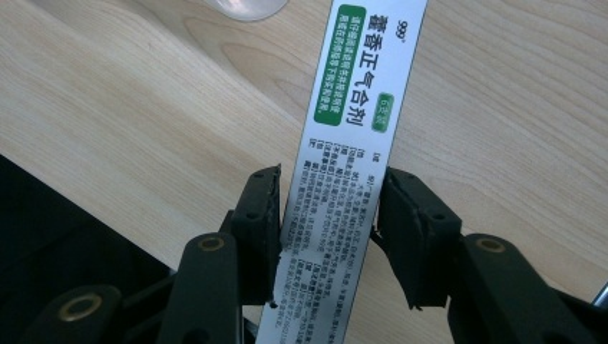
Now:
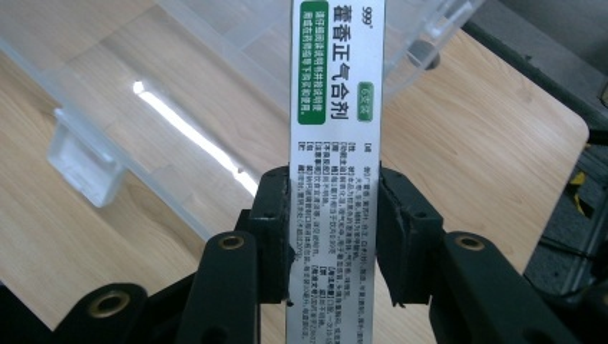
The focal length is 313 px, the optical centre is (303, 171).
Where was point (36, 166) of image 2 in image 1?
out of view
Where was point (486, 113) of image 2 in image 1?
out of view
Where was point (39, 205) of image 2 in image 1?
out of view
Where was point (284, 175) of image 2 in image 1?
on the gripper
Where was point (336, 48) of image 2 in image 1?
moved
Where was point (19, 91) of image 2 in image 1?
out of view
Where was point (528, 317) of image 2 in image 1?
on the gripper
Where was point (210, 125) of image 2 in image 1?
out of view
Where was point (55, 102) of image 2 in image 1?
out of view
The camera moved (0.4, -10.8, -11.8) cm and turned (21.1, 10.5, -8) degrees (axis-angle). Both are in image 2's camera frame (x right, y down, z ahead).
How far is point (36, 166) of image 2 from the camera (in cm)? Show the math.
In image 1: out of view, so can't triangulate
Depth ≈ 31.3 cm
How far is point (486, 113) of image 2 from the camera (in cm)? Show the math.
In image 1: out of view, so can't triangulate
Depth ≈ 42.0 cm
